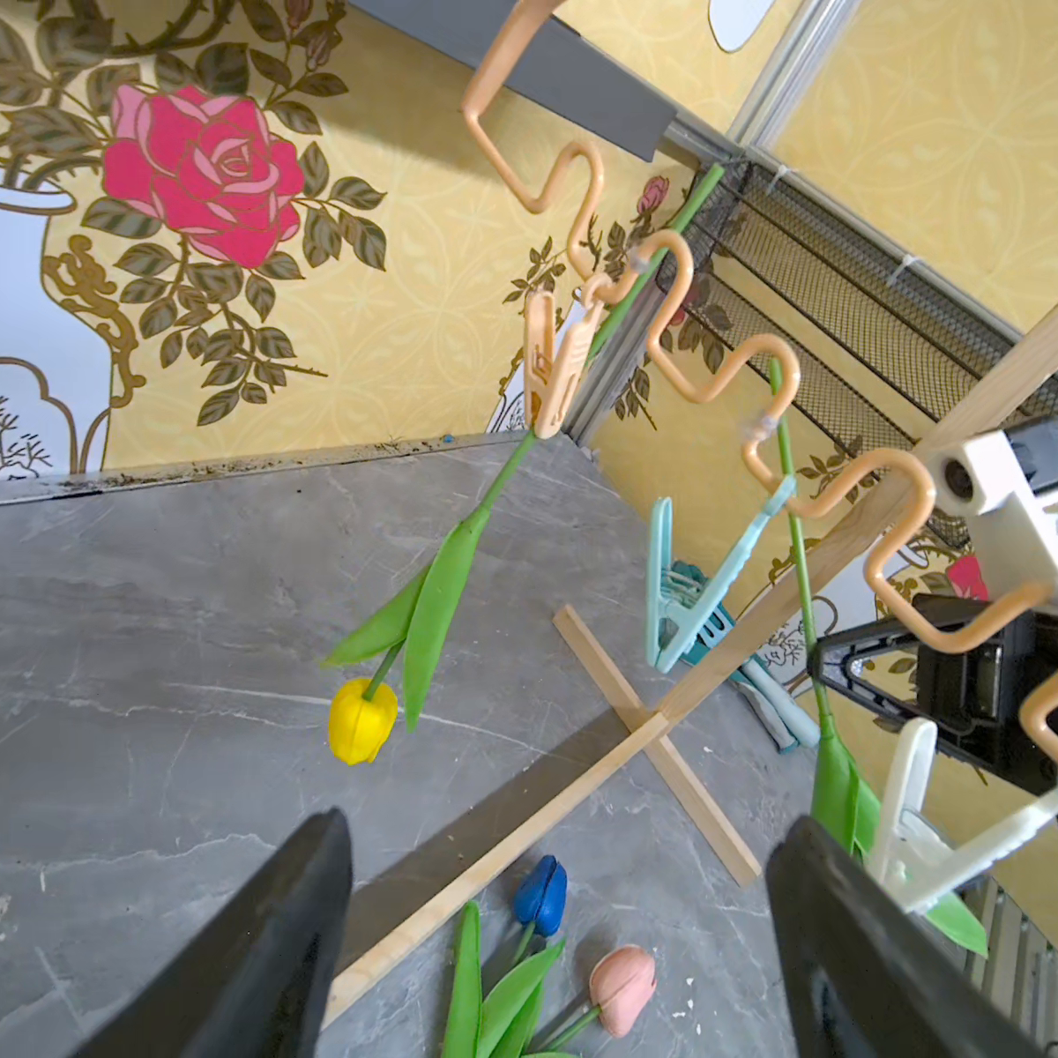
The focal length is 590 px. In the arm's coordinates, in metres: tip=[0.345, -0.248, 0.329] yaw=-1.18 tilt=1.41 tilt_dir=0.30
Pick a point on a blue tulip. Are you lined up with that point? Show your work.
Blue tulip: pixel (540, 896)
Where the gripper would land if lowered straight down: below the image
Offset right in the image ≈ 0.141 m
Offset up in the image ≈ 0.117 m
Image right, in the arm's axes = (cos(yaw), sin(yaw)) = (cos(-1.18), sin(-1.18)) = (0.381, -0.925)
Image up, in the arm's axes = (-sin(yaw), cos(yaw)) = (0.925, 0.381)
Move = offset right · image right + offset up · image up = 0.141 · (0.381, -0.925) + 0.117 · (0.925, 0.381) = (0.162, -0.086) m
Target = tip + move = (0.345, -0.248) + (0.162, -0.086) = (0.507, -0.334) m
Length of the move = √(0.162² + (-0.086)²) = 0.183 m
Lined up (within 0.02 m)? 0.183 ≥ 0.02, so no
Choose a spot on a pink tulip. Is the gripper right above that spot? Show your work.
Pink tulip: pixel (623, 988)
Where the gripper would land if lowered straight down: below the image
Offset right in the image ≈ 0.202 m
Offset up in the image ≈ 0.079 m
Image right, in the arm's axes = (cos(yaw), sin(yaw)) = (cos(-1.18), sin(-1.18)) = (0.381, -0.925)
Image up, in the arm's axes = (-sin(yaw), cos(yaw)) = (0.925, 0.381)
Move = offset right · image right + offset up · image up = 0.202 · (0.381, -0.925) + 0.079 · (0.925, 0.381) = (0.150, -0.157) m
Target = tip + move = (0.345, -0.248) + (0.150, -0.157) = (0.495, -0.405) m
Length of the move = √(0.150² + (-0.157)²) = 0.217 m
Lined up (within 0.02 m)? 0.217 ≥ 0.02, so no
